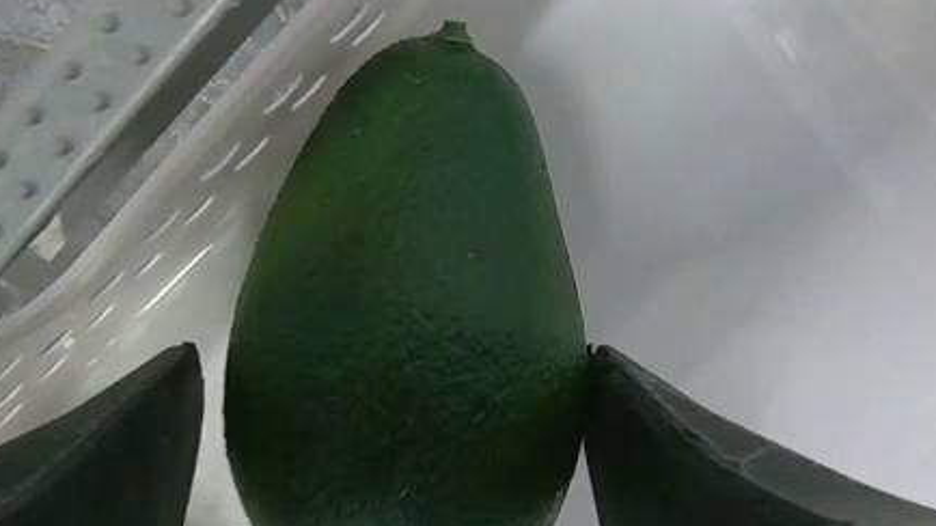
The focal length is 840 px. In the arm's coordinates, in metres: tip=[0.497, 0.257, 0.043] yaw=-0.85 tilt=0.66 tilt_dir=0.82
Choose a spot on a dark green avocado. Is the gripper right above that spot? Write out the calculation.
Dark green avocado: pixel (410, 326)
Where the gripper would land: (388, 356)
Error right in the image ≈ 0.005 m
Error up in the image ≈ 0.015 m
Image right, in the arm's axes = (cos(yaw), sin(yaw)) = (cos(-0.85), sin(-0.85)) = (0.660, -0.751)
Image up, in the arm's axes = (-sin(yaw), cos(yaw)) = (0.751, 0.660)
Move = error right × image right + error up × image up = 0.005 × (0.660, -0.751) + 0.015 × (0.751, 0.660) = (0.015, 0.006) m
New position = tip + move = (0.497, 0.257) + (0.015, 0.006) = (0.512, 0.263) m
Distance to move = √(0.015² + 0.006²) = 0.016 m
Lined up (within 0.02 m)? 0.016 < 0.02, so yes
